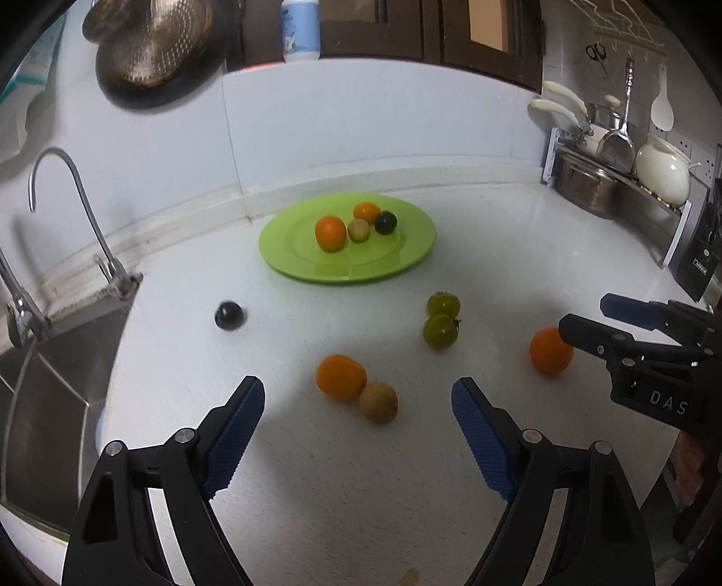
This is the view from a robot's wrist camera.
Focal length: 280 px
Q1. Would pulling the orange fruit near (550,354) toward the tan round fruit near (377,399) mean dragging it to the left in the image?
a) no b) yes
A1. b) yes

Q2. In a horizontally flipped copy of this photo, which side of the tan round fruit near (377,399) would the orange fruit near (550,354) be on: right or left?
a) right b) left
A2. b) left

